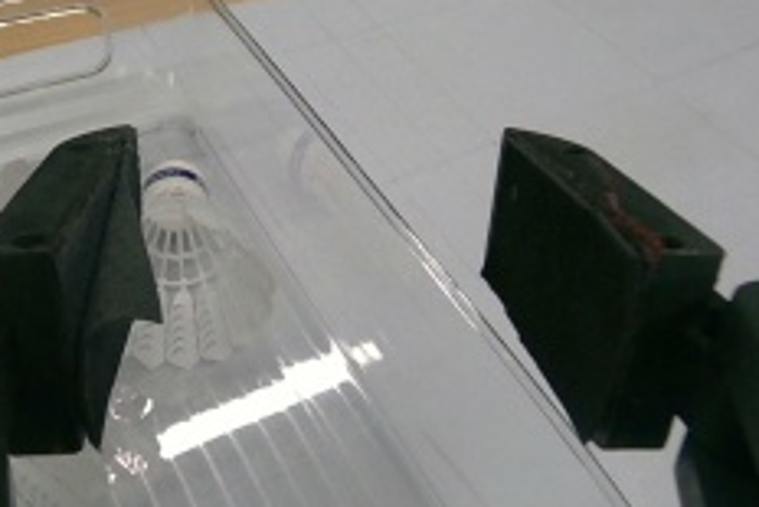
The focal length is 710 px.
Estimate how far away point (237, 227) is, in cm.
29.2
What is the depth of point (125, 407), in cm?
23.8
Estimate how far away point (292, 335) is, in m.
0.262
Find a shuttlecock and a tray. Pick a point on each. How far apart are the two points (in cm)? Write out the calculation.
Shuttlecock: pixel (207, 266), depth ≈ 27.1 cm
Tray: pixel (341, 472), depth ≈ 23.1 cm
Offset in the image plane ≈ 8.1 cm
Depth offset = 27.1 - 23.1 = 4.0 cm
Total distance = √(offset in the image plane² + depth offset²) = √(8.1² + 4.0²) = 9.0 cm
